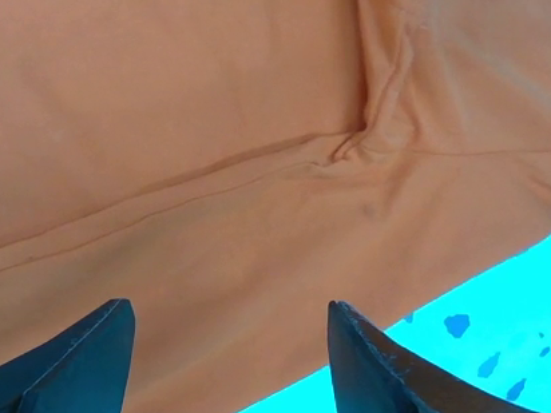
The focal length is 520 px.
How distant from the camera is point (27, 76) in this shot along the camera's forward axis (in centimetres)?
19.6

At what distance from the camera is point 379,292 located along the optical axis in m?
0.272

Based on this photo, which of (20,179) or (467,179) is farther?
(467,179)

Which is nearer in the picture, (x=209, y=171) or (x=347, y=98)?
(x=209, y=171)

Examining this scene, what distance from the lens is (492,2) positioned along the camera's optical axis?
0.290 meters

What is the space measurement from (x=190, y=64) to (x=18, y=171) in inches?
3.24

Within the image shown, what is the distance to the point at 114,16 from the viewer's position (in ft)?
0.682

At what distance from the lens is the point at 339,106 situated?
254 mm

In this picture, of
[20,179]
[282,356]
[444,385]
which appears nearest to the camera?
[444,385]

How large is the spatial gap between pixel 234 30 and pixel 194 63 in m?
0.024

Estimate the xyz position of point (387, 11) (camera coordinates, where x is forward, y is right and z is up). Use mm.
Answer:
(252, 53, 93)

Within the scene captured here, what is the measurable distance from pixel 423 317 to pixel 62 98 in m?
0.212

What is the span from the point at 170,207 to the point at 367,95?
0.113 meters

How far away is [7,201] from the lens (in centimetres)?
19.5

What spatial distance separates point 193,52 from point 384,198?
11.9 cm

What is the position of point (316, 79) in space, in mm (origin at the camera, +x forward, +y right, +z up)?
(248, 19, 60)

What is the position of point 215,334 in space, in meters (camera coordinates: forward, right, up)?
(0.235, -0.027, -0.058)

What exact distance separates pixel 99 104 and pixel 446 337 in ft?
0.723

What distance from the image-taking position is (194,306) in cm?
23.0

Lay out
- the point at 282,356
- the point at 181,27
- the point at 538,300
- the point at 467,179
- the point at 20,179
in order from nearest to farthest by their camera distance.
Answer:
the point at 20,179
the point at 181,27
the point at 282,356
the point at 467,179
the point at 538,300

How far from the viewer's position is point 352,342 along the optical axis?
110mm

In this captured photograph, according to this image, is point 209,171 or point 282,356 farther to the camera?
point 282,356

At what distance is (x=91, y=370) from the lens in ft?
0.343
